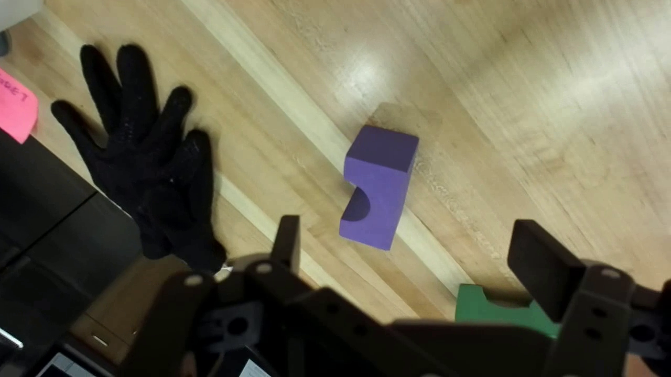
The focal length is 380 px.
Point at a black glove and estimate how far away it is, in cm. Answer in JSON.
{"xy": [152, 156], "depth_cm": 32.7}
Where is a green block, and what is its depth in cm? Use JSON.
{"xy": [497, 308], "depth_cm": 29.8}
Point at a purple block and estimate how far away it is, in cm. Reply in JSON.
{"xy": [380, 193], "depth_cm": 23.6}
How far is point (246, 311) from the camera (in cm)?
11.1
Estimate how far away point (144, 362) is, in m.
0.078
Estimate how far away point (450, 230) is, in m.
0.288
